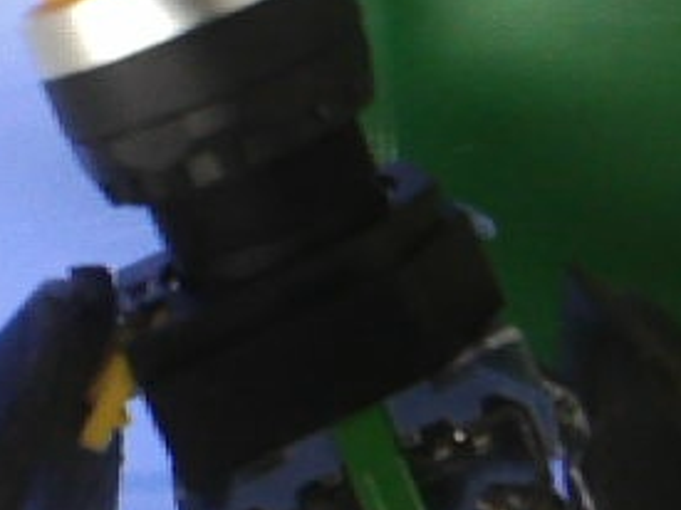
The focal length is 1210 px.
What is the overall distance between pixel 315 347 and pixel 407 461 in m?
0.013

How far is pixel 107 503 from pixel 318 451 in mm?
24

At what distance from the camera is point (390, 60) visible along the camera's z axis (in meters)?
0.175

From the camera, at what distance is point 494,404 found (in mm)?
111

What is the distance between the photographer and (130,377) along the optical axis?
114mm

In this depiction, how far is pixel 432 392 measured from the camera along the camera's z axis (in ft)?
0.361

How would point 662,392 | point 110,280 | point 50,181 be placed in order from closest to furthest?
point 662,392 → point 110,280 → point 50,181

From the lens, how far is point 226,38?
103mm

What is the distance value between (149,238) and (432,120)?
0.088m

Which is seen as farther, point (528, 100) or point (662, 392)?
point (528, 100)

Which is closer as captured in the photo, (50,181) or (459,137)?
(459,137)

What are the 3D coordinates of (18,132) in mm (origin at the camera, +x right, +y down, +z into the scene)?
(-64, -24, 240)

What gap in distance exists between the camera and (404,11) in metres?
0.173

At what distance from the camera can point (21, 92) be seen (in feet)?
0.779

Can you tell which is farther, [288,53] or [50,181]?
[50,181]

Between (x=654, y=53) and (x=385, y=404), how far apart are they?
0.285ft

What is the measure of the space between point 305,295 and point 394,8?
0.251ft

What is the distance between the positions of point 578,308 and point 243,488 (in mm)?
37

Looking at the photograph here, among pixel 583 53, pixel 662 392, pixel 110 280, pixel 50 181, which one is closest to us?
pixel 662 392

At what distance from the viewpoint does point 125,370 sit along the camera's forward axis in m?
0.115

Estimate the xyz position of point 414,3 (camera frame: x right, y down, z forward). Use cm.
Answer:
(1.1, -3.6, 17.2)

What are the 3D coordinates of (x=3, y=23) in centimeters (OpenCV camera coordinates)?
(-6.6, -4.5, 23.3)

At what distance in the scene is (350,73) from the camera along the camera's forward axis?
0.109 metres
